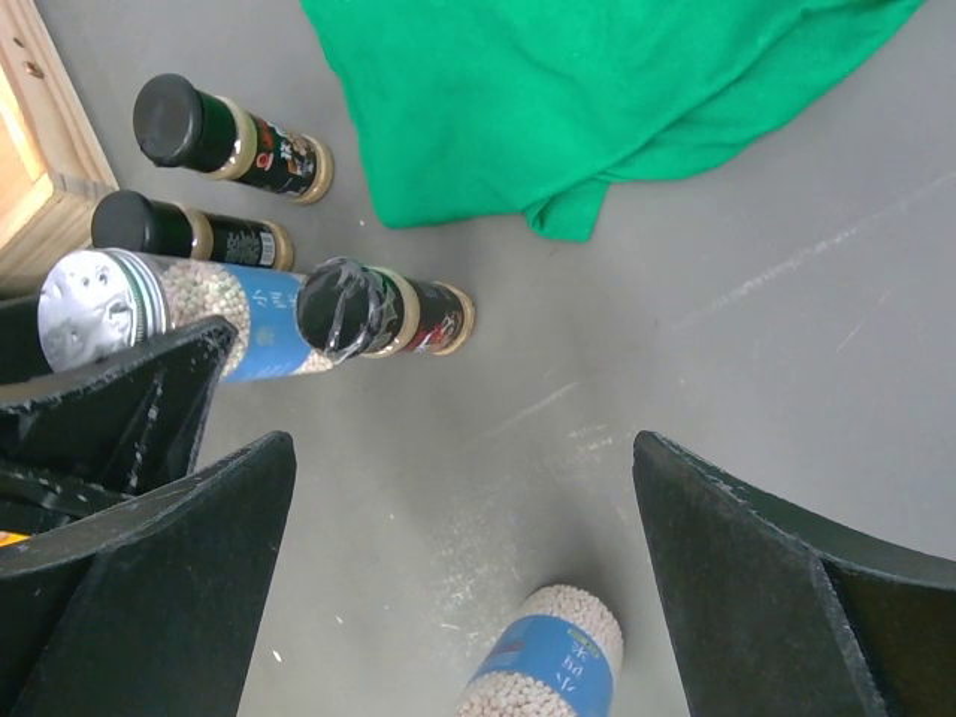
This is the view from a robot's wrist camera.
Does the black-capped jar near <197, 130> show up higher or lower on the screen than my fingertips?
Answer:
Higher
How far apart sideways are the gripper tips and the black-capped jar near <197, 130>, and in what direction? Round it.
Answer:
Left 0.12 meters
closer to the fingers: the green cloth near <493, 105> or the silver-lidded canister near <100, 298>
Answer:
The silver-lidded canister
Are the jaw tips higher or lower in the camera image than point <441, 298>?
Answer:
Lower
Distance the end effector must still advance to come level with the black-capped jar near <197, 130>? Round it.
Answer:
About 0.17 meters
